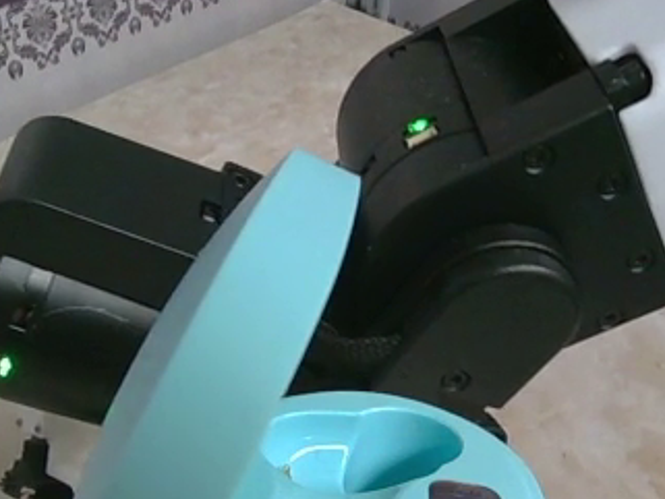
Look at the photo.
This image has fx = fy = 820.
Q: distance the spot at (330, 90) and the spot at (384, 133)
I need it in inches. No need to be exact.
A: 22
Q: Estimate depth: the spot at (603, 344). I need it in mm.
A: 494
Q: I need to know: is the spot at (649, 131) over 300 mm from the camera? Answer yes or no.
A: No.
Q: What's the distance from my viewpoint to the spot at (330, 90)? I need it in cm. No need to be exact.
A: 74
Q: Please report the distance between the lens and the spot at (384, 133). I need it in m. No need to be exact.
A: 0.19
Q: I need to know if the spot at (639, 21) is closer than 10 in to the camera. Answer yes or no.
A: Yes.
